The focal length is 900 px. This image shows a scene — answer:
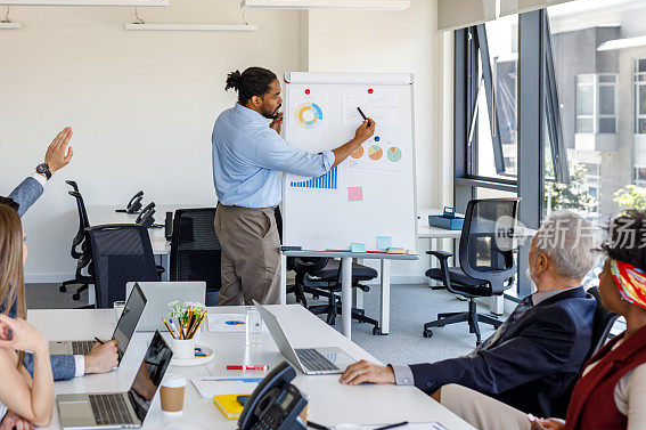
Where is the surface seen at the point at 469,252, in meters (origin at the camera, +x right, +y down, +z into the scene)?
(1.06, 0.27, 6.55)

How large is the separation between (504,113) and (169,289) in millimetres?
5422

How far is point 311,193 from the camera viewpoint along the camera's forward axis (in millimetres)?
5184

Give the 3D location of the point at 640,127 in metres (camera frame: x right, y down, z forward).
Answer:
(2.12, -0.59, 6.10)

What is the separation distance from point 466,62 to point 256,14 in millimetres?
2191

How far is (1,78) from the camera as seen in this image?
885cm

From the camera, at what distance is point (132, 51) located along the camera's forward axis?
29.7 ft

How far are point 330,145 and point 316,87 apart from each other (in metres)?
0.35

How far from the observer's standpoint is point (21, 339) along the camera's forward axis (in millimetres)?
2202

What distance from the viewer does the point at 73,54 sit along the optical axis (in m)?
8.94

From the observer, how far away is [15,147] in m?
8.90

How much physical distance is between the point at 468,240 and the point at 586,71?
1.59 meters

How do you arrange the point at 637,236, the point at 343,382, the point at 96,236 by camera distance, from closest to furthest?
the point at 637,236
the point at 343,382
the point at 96,236

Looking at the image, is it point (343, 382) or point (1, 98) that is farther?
point (1, 98)

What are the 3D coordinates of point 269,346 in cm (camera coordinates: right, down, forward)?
(-20, 48, 327)

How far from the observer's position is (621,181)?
6.39 meters

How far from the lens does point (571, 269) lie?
2.81 m

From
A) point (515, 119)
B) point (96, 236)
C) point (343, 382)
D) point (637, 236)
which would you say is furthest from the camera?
point (515, 119)

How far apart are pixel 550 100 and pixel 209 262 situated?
3376 millimetres

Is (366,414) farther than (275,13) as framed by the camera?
No

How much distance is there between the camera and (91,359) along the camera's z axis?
9.42ft

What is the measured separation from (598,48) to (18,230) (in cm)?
534

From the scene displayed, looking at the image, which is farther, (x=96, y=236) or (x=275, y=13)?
(x=275, y=13)
